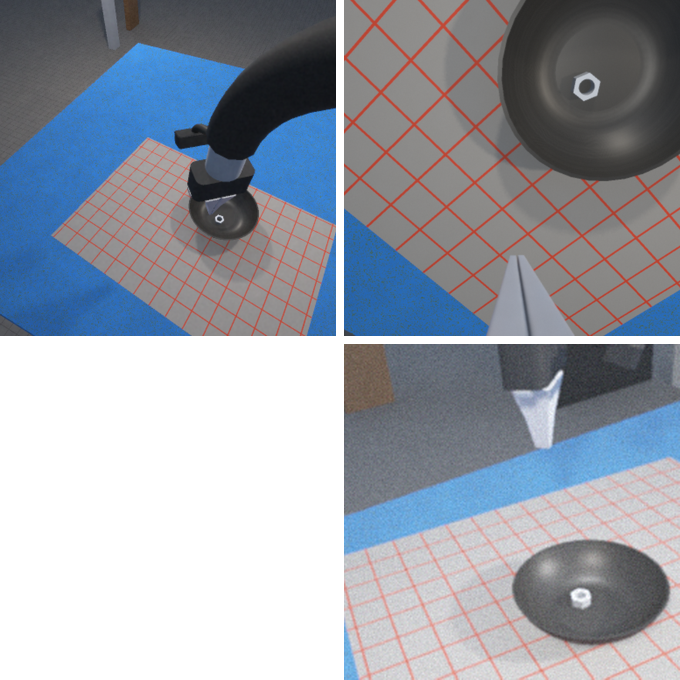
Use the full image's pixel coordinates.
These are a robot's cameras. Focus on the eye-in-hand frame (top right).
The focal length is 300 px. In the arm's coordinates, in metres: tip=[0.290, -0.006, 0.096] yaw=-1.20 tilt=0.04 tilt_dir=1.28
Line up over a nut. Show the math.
Nut: at (591, 91)
Spot straight below the gripper: (505, 143)
Offset right in the image ≈ 0.069 m
Offset up in the image ≈ 0.047 m
Image right, in the arm's axes = (cos(yaw), sin(yaw)) = (cos(-1.20), sin(-1.20)) = (0.362, -0.932)
Image up, in the arm's axes = (-sin(yaw), cos(yaw)) = (0.932, 0.362)
Move = offset right · image right + offset up · image up = 0.069 · (0.362, -0.932) + 0.047 · (0.932, 0.362) = (0.069, -0.047) m
Target = tip + move = (0.290, -0.006) + (0.069, -0.047) = (0.359, -0.053) m
Distance to move = √(0.069² + (-0.047)²) = 0.083 m
Lined up before the move (within 0.02 m)? 0.083 ≥ 0.02, so no
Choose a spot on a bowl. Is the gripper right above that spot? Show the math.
Bowl: at (635, 58)
Spot straight below the gripper: (505, 143)
Offset right in the image ≈ 0.104 m
Offset up in the image ≈ 0.072 m
Image right, in the arm's axes = (cos(yaw), sin(yaw)) = (cos(-1.20), sin(-1.20)) = (0.362, -0.932)
Image up, in the arm's axes = (-sin(yaw), cos(yaw)) = (0.932, 0.362)
Move = offset right · image right + offset up · image up = 0.104 · (0.362, -0.932) + 0.072 · (0.932, 0.362) = (0.105, -0.071) m
Target = tip + move = (0.290, -0.006) + (0.105, -0.071) = (0.395, -0.077) m
Distance to move = √(0.105² + (-0.071)²) = 0.127 m
Lined up (within 0.02 m)? 0.127 ≥ 0.02, so no
